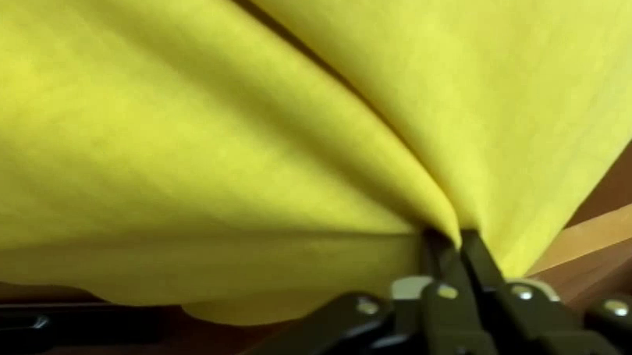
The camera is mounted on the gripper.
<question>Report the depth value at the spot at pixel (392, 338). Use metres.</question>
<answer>0.118 metres.</answer>
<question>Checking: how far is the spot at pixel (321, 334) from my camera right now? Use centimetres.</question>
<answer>10.8 centimetres.</answer>
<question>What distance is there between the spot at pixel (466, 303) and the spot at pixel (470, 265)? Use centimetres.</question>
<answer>2.3 centimetres.</answer>
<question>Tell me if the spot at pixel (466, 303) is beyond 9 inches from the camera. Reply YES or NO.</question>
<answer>NO.</answer>
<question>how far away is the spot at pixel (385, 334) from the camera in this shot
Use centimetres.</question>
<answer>11.6 centimetres.</answer>
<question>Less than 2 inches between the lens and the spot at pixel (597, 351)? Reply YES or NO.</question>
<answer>NO.</answer>
